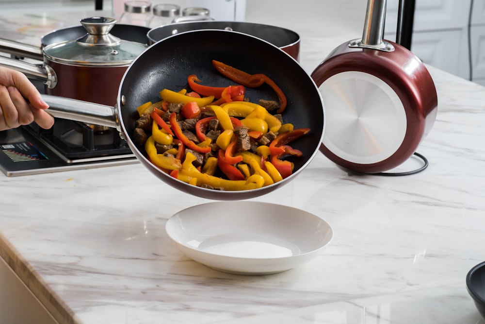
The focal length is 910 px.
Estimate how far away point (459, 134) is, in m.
1.546
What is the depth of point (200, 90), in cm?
129.2
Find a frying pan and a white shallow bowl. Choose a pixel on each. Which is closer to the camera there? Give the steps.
Frying pan: pixel (199, 62), depth ≈ 130.0 cm
White shallow bowl: pixel (248, 235), depth ≈ 116.4 cm
Comparison: 116.4 < 130.0
Answer: white shallow bowl
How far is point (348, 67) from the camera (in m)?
1.312
